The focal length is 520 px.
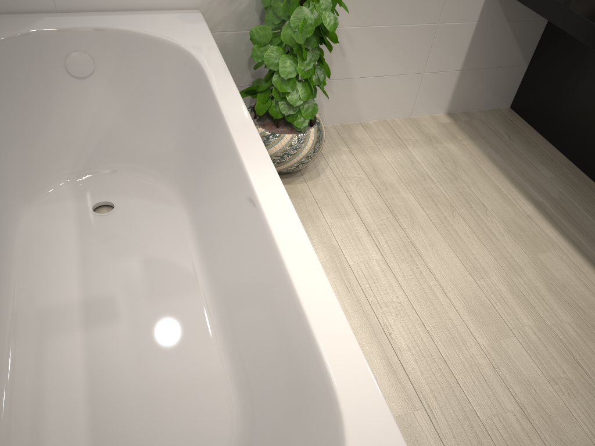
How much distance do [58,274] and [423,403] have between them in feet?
4.44

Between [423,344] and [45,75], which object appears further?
[45,75]

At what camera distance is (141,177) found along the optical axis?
2311mm

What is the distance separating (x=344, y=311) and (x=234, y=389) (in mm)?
533

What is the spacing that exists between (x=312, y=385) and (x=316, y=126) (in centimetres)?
149

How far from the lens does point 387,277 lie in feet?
6.82

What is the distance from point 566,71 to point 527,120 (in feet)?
1.26

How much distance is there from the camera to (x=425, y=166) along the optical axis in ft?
8.77

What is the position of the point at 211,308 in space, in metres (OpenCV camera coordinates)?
(-0.30, 0.36, 1.81)

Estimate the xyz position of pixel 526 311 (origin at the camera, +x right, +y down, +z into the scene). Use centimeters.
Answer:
(90, 41, 202)

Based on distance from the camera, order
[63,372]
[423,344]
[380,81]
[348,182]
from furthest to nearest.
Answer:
[380,81], [348,182], [423,344], [63,372]

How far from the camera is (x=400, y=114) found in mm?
2970

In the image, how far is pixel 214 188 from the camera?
1.77 m

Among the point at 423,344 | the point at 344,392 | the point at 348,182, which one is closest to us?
the point at 344,392

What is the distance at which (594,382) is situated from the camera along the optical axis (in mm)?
1818

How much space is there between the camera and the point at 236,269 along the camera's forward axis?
157 centimetres

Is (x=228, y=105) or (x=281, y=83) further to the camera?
(x=281, y=83)

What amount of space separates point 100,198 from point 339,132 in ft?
4.24

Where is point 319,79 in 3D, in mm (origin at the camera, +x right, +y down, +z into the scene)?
(96, -544, 2219)

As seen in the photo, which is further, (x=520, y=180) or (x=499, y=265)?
(x=520, y=180)

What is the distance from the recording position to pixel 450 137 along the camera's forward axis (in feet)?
9.51

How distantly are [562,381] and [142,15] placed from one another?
6.88 ft

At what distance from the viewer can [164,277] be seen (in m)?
1.91
